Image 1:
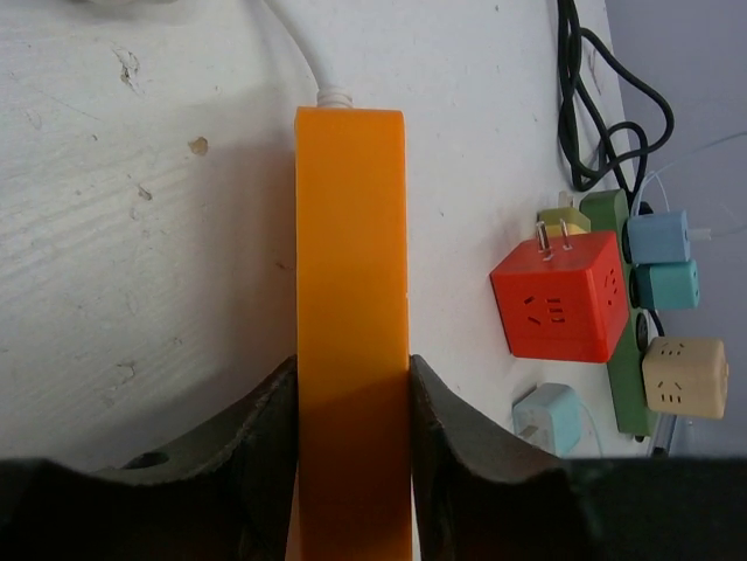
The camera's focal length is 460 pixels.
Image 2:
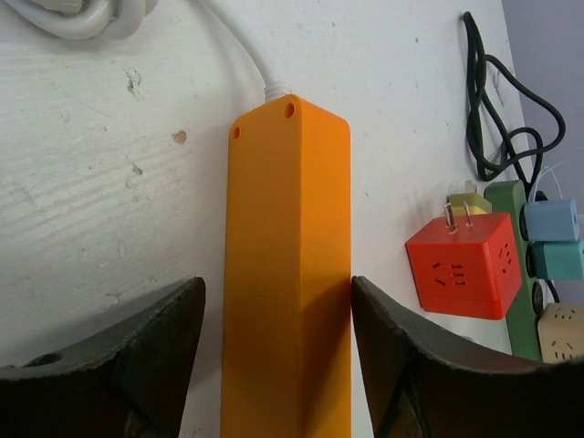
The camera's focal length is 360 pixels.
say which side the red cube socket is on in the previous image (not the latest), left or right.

Right.

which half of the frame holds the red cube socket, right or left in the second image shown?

Right.

